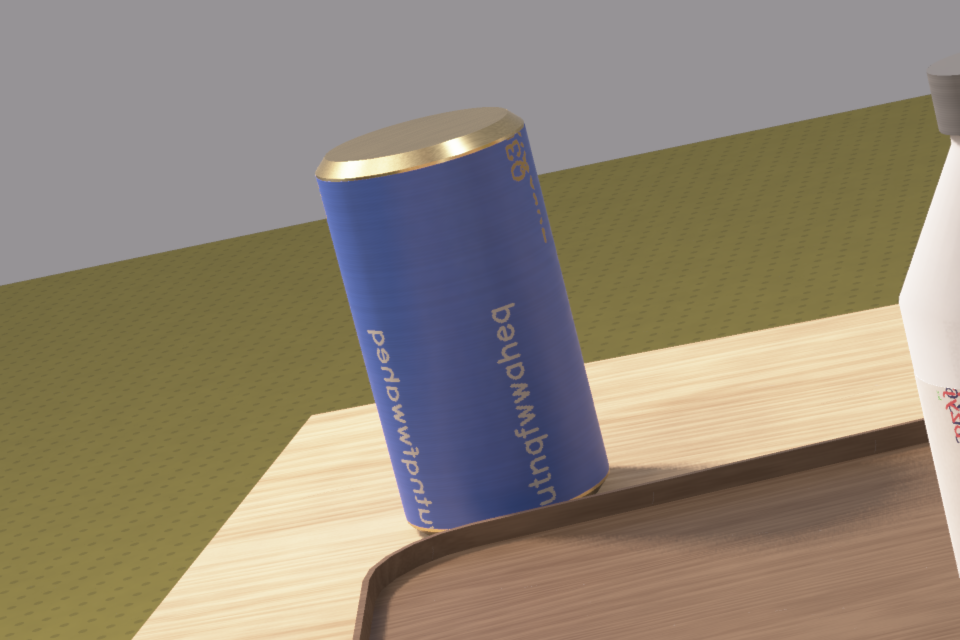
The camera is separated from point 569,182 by 214.9 in.
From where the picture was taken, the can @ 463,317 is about 36.6 in away.
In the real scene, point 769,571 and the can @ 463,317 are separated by 5.4 in, point to point.
